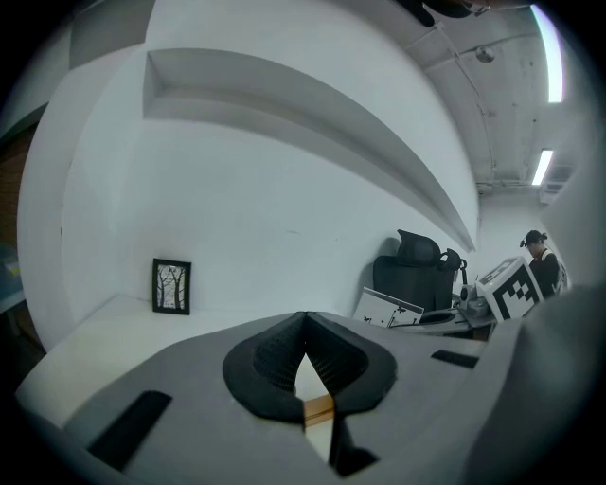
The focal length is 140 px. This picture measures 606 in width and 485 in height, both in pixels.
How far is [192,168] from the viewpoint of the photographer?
31.7 centimetres

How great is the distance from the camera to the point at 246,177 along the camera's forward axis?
385mm

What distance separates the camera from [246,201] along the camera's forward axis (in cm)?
39.4

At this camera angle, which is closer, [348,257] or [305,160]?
[305,160]

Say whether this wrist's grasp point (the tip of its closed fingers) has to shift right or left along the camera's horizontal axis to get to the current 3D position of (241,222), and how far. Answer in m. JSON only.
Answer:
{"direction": "left", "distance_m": 0.189}

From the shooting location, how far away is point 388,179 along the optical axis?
2.092 feet

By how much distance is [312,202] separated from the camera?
0.481 metres

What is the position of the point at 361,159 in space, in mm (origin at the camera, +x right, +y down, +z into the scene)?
(249, -362, 551)

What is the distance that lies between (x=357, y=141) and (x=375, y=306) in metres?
0.641

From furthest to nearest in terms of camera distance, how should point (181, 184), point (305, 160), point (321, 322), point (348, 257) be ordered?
1. point (348, 257)
2. point (305, 160)
3. point (181, 184)
4. point (321, 322)

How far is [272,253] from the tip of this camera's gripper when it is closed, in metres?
0.350

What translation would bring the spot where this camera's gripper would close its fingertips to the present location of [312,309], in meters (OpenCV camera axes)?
(0.026, 0.208, 0.415)

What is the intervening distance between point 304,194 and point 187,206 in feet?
1.177

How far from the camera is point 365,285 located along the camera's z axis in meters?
0.635

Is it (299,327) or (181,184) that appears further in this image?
(181,184)

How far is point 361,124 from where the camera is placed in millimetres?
418

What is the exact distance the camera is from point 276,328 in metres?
0.083

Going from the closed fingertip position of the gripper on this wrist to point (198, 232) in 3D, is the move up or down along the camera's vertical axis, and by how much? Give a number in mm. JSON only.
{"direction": "up", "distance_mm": 81}

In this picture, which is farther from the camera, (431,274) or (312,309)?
(431,274)

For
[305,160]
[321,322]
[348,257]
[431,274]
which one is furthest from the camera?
[431,274]

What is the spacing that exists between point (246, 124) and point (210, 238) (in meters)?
0.368

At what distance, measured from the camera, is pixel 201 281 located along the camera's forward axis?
0.360 metres

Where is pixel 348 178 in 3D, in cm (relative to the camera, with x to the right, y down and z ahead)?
(18.0, -25.6, 53.3)

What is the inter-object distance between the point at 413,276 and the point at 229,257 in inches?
32.00

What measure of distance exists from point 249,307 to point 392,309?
0.412 m

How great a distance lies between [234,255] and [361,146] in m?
0.669

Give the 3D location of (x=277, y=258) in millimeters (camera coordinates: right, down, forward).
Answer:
(-84, 51, 452)
